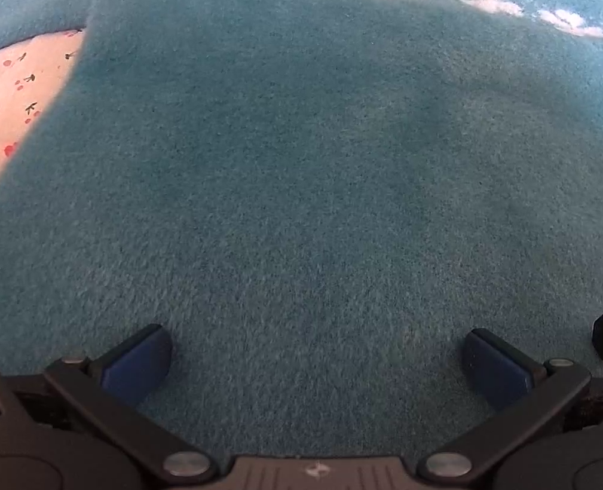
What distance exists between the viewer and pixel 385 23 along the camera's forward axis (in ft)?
0.688

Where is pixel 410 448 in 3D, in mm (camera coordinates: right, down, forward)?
(31, 59, 116)

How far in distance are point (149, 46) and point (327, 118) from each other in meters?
0.095

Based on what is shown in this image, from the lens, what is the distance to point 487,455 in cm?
6.1

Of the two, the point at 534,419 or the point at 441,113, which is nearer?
the point at 534,419

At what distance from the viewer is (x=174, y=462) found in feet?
0.202

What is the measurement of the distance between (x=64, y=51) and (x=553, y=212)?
26.8cm

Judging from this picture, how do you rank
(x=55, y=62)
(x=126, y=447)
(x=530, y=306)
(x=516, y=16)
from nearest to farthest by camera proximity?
(x=126, y=447) < (x=530, y=306) < (x=55, y=62) < (x=516, y=16)

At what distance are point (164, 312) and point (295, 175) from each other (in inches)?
2.68

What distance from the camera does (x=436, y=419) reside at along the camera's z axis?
12.0 cm

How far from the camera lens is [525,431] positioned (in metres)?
0.065

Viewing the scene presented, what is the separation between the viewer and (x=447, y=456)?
0.061 meters

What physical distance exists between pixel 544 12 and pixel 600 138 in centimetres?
13.3

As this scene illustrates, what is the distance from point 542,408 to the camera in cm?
7.0

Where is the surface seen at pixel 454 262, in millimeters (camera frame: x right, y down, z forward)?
(52, 6, 147)

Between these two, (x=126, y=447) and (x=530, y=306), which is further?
(x=530, y=306)

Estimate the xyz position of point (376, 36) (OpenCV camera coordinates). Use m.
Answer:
(0.037, -0.104, 0.203)

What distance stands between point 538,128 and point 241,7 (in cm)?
15.8

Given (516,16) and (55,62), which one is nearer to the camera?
(55,62)

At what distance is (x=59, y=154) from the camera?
0.521ft

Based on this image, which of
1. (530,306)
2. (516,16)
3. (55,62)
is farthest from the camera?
(516,16)

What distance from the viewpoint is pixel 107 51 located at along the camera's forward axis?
7.33 inches

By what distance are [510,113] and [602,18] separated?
0.186 meters
